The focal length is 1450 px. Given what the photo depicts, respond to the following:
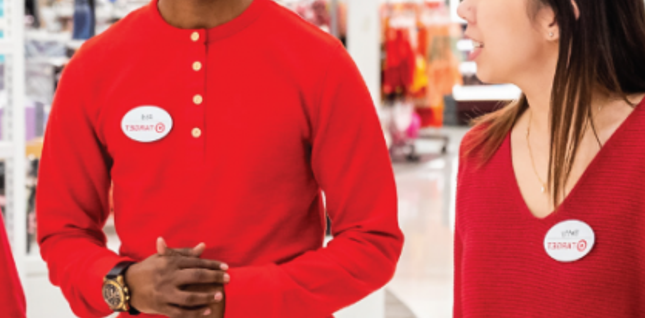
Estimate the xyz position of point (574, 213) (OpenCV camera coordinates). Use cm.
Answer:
(27, 6, 156)

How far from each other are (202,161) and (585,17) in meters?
0.53

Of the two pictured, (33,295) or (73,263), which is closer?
(73,263)

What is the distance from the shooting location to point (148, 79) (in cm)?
188

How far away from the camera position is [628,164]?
154 cm

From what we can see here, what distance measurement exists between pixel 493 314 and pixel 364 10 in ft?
12.6

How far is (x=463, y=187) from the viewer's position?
5.57 feet

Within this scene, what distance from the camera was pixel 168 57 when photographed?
1881 millimetres

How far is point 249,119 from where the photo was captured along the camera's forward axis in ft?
6.07

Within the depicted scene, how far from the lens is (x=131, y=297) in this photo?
5.78 feet

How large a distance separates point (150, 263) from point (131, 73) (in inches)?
11.1

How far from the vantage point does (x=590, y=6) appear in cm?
159

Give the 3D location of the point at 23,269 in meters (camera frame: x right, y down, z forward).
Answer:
(-1.01, 0.37, 4.85)

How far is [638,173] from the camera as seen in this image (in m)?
1.53

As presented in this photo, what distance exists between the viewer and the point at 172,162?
1858mm

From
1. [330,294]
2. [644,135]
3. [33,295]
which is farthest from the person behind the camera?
[33,295]

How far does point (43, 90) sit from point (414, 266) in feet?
9.76

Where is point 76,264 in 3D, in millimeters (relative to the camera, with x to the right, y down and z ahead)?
(-316, 136, 1845)

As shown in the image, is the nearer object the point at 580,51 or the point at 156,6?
the point at 580,51

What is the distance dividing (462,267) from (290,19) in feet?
1.44

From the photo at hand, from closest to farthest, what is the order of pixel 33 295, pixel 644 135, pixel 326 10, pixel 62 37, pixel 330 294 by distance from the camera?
1. pixel 644 135
2. pixel 330 294
3. pixel 33 295
4. pixel 62 37
5. pixel 326 10

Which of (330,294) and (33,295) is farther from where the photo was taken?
(33,295)

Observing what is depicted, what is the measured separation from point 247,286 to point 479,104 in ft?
37.7
